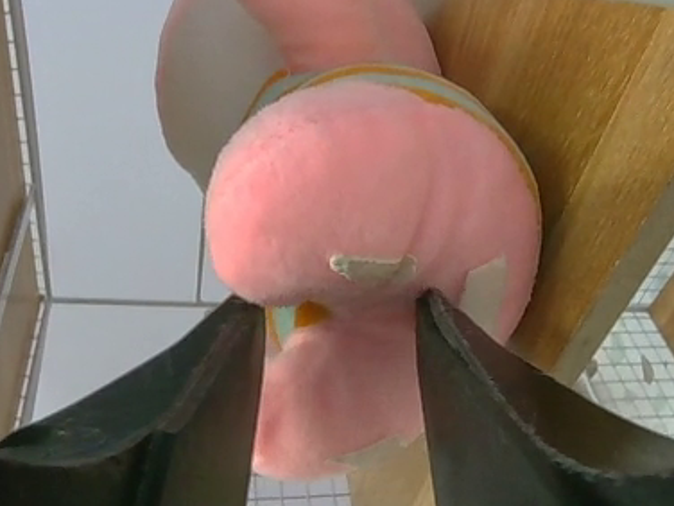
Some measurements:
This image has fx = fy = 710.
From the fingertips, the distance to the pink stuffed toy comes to 3.5 centimetres.
